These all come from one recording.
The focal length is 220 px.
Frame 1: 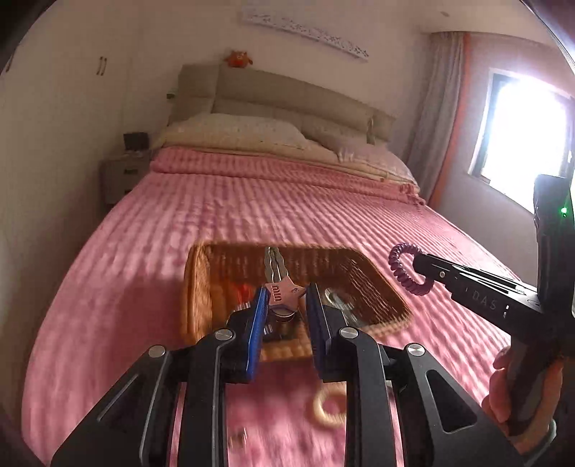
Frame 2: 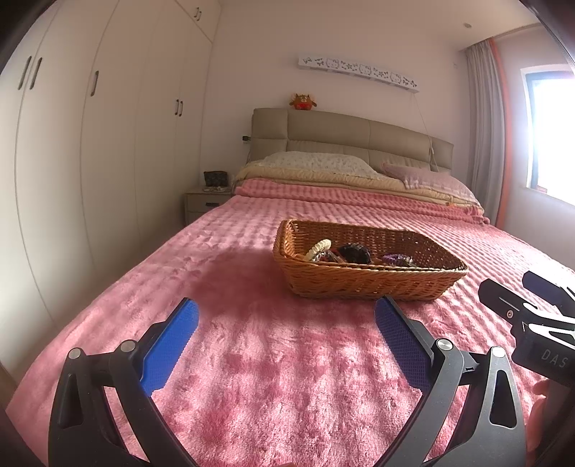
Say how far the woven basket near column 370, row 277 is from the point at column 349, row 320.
roughly 5.7 cm
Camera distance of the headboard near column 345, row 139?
roughly 162.8 cm
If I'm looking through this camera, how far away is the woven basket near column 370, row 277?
roughly 24.0 cm
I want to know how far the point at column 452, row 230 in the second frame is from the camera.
roughly 73.6 cm
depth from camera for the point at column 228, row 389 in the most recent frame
roughly 14.4 cm
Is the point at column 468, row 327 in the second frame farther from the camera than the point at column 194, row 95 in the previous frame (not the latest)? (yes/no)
no
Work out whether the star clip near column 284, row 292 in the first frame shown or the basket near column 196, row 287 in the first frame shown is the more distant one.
the basket
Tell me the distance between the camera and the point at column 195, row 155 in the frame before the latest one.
roughly 86.1 cm
